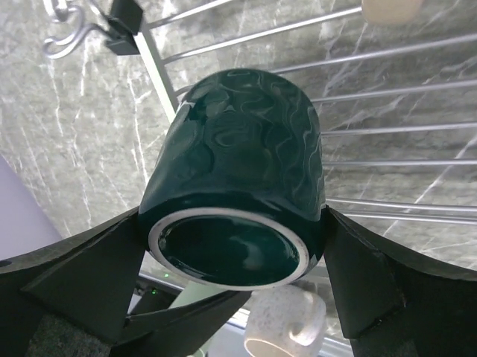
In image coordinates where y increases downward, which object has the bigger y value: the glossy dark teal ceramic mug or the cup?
The cup.

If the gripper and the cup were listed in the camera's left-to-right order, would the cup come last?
Yes.

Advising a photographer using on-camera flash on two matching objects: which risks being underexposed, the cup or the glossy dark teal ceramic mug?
The cup.

